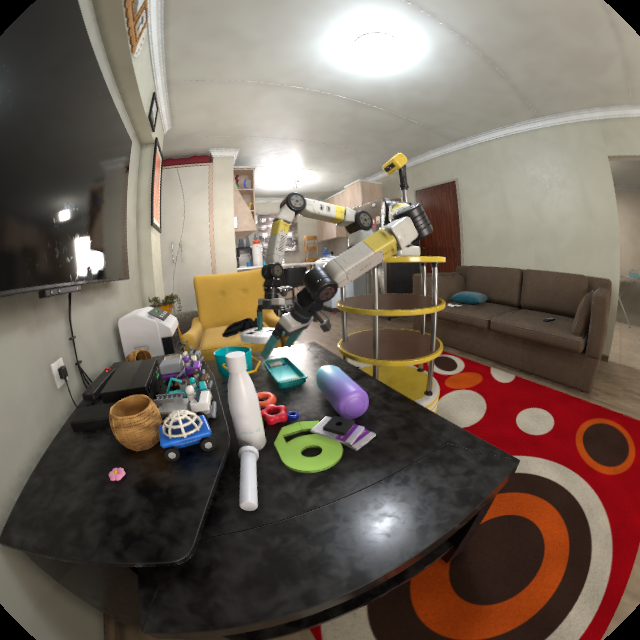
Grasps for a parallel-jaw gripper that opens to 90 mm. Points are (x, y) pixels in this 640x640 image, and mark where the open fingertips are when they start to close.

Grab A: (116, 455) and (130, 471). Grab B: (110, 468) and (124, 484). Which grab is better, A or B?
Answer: B

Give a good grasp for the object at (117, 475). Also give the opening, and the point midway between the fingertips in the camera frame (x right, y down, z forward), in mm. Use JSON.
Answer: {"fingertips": [[110, 467], [126, 484]], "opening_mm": 84, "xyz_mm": [-432, 332, 357]}

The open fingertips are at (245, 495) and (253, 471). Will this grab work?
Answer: No

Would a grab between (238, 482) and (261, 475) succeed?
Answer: Yes

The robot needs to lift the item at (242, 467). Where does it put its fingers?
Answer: [[238, 482], [262, 480]]

